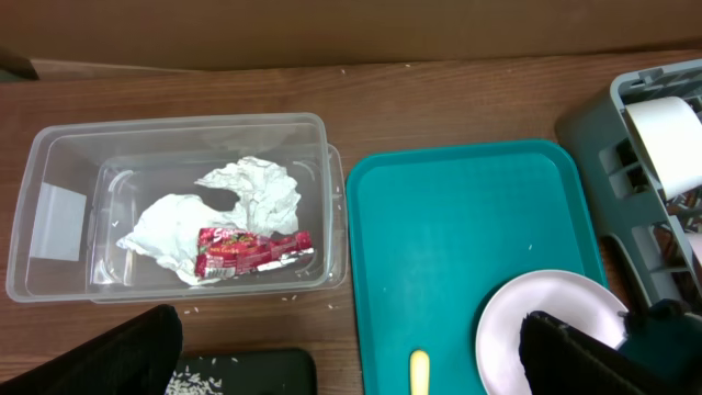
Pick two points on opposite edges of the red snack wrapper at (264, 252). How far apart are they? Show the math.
Real span ≈ 13.0 cm
Edge pixels: (199, 252), (310, 252)
Span in pixels = 310 - 199 = 111 px
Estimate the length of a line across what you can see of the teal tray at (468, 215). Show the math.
Real span ≈ 30.7 cm
Edge pixels: (353, 280), (599, 258)
Span in pixels = sqrt((599 - 353)^2 + (280 - 258)^2) = 247 px
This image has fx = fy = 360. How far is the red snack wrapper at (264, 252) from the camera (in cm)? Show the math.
Depth = focal length * real span / span in pixels = 360 * 13.0 / 111 = 42.2 cm
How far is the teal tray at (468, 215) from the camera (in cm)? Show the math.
Depth = focal length * real span / span in pixels = 360 * 30.7 / 247 = 44.7 cm
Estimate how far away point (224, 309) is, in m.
0.435
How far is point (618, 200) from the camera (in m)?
0.417
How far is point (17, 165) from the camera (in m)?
0.482
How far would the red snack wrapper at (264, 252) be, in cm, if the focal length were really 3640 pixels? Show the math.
Depth = focal length * real span / span in pixels = 3640 * 13.0 / 111 = 426.3 cm
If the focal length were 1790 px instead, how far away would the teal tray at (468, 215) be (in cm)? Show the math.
Depth = focal length * real span / span in pixels = 1790 * 30.7 / 247 = 222.5 cm
